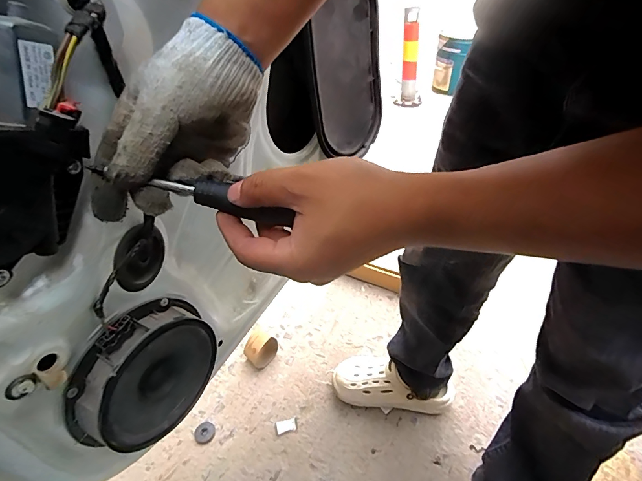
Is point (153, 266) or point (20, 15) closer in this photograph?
point (20, 15)

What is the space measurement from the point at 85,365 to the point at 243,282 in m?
0.244

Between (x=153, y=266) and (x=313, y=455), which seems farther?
(x=313, y=455)

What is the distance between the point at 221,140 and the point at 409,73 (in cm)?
200.8

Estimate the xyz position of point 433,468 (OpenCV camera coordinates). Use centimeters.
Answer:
(22.6, 45.5, 73.3)

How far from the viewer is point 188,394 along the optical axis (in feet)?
1.411

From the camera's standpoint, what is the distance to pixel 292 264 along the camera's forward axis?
0.716 feet

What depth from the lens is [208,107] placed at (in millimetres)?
259

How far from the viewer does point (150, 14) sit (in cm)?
30.6

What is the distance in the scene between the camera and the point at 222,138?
29.1 centimetres

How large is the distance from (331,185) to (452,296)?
0.498 m

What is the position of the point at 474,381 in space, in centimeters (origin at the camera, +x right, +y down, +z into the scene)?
(36.4, 33.3, 86.7)

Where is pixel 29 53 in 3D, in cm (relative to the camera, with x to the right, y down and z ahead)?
(-17.6, -11.3, 22.5)

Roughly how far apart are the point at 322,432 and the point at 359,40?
773mm

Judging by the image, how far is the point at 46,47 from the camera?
23.4 centimetres

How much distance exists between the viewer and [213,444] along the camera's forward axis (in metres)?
0.793

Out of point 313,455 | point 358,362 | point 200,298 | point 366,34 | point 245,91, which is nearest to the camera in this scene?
point 245,91

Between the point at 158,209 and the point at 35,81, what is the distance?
0.104 metres

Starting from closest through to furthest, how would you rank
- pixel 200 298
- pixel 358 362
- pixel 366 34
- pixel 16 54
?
pixel 16 54
pixel 200 298
pixel 366 34
pixel 358 362

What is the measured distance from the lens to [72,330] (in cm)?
31.3

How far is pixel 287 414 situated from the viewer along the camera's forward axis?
0.835m

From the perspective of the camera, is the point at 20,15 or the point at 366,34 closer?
the point at 20,15

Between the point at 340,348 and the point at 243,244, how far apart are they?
0.779 metres
